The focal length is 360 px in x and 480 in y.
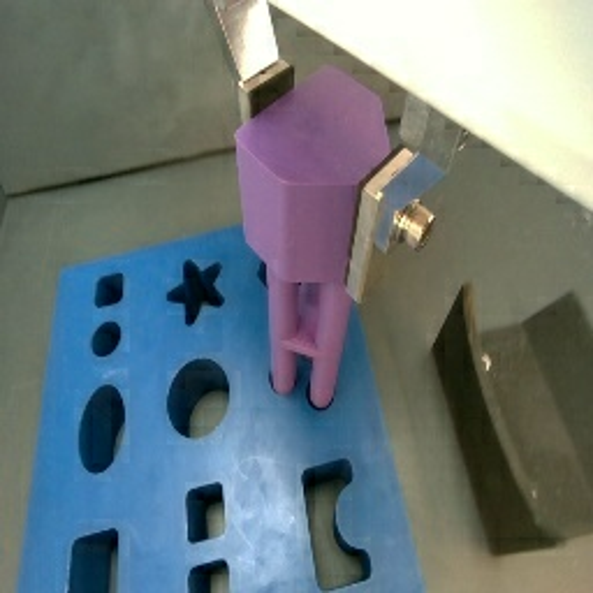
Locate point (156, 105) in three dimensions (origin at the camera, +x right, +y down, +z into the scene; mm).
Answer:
(-143, -156, 387)

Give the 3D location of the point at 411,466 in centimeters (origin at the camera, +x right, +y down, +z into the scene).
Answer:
(9.1, 9.4, 27.0)

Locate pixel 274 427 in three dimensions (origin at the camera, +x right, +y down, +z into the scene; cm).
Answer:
(-1.0, 6.3, 23.8)

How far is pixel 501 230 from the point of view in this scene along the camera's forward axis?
1.138 ft

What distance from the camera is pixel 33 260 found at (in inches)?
14.44

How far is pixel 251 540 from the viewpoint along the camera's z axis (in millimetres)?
213

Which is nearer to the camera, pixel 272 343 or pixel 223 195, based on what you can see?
pixel 272 343

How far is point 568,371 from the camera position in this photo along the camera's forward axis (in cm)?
27.0

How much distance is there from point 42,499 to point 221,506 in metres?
0.114

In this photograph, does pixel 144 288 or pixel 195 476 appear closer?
pixel 195 476

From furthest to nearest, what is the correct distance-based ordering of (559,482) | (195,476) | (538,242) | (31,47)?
(31,47)
(538,242)
(559,482)
(195,476)

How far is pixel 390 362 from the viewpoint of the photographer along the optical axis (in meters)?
0.303

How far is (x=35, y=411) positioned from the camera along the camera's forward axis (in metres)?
0.305

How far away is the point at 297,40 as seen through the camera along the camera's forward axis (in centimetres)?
38.2

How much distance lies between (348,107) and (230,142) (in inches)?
11.03

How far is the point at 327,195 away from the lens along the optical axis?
0.412ft

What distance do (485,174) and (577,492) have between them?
0.234m

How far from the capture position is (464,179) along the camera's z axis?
1.228ft

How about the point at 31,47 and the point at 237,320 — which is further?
the point at 31,47

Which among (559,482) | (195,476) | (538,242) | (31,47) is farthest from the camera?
(31,47)

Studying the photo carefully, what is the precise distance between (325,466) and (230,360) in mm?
85

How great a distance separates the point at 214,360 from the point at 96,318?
10.0cm

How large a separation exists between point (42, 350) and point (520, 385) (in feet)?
1.335
